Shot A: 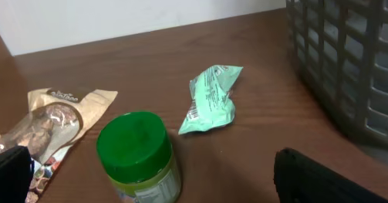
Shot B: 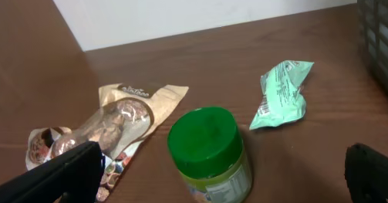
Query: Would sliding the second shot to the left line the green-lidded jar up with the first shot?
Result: Yes.
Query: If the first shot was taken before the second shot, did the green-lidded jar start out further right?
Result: No.
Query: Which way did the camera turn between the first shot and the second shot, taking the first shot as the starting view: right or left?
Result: Left.
